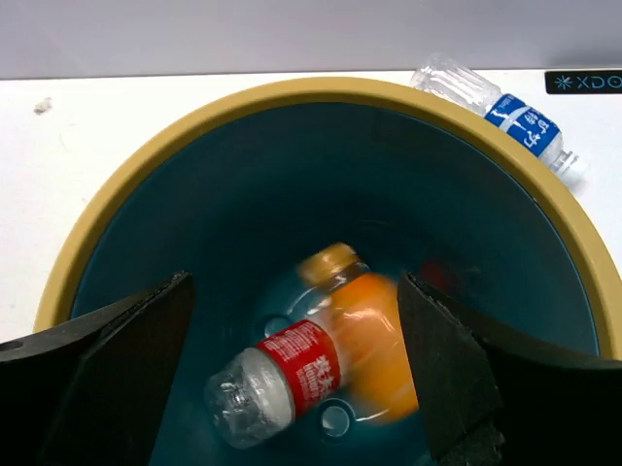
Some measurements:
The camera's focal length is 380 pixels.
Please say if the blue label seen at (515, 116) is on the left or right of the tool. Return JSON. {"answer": "right"}
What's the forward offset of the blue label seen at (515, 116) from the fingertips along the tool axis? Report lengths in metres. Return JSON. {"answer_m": 0.267}
